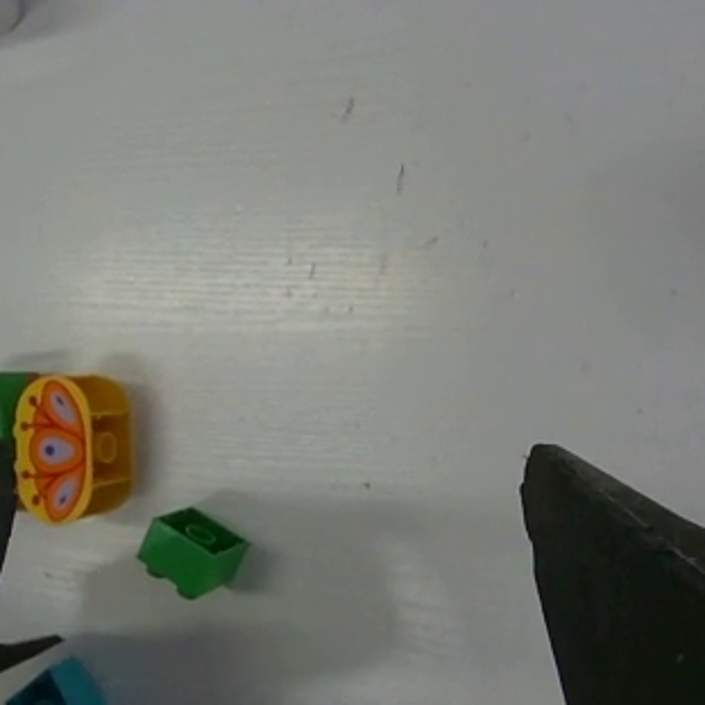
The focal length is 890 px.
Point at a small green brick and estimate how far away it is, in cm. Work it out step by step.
Pixel: (191, 549)
Edge pixels: (150, 525), (229, 578)
Span in the image = √((229 − 150)² + (578 − 525)²) = 95 px
Real span ≈ 3.9 cm
Distance = focal length × real span / span in the image = 890 × 3.9 / 95 = 36.5 cm
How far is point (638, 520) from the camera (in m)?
0.10
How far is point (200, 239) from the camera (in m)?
0.39
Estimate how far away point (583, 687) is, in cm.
11.8
